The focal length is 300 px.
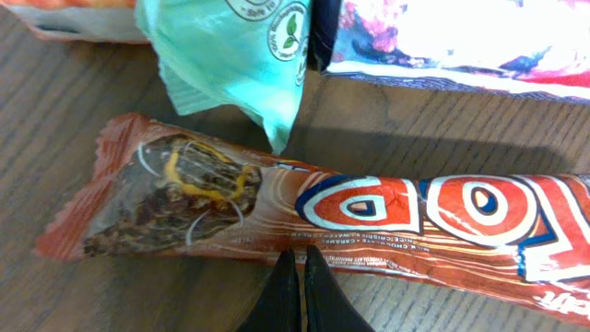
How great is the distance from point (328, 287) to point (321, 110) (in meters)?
0.07

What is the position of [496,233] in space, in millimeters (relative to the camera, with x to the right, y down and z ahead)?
(57, 19, 83)

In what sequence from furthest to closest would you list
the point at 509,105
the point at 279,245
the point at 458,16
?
the point at 509,105 > the point at 279,245 > the point at 458,16

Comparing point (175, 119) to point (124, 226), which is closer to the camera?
point (124, 226)

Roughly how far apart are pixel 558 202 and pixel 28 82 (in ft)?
0.59

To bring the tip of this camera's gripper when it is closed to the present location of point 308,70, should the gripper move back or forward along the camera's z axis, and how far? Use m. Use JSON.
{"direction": "forward", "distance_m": 0.021}

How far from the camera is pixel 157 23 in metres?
0.07

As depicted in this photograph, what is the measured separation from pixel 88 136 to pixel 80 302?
0.190 ft

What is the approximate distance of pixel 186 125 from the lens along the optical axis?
0.363 ft

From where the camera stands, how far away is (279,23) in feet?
0.24

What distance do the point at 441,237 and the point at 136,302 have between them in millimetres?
100

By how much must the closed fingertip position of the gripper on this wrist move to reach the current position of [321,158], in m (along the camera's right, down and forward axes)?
(0.011, -0.037, 0.015)

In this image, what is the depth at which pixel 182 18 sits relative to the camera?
6.6 centimetres

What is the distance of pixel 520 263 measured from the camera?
0.270ft

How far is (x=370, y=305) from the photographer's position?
0.333 ft

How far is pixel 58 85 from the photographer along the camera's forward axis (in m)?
0.11

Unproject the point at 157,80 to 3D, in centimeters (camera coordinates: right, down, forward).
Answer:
(-5.1, -3.2, 11.3)

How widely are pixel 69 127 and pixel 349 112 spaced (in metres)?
0.10

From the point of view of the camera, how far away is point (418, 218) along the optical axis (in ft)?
0.28

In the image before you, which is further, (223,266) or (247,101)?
(223,266)

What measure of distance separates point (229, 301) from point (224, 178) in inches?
1.79

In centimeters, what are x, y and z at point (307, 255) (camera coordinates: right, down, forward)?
(0.4, 2.6, 8.5)

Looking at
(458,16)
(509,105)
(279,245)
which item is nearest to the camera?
(458,16)

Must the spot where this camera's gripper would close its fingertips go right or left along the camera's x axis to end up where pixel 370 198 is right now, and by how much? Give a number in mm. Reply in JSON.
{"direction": "right", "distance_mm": 22}

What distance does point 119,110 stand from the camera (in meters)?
0.11

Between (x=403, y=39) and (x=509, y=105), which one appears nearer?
(x=403, y=39)

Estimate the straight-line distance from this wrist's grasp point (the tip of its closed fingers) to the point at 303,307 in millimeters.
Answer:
14
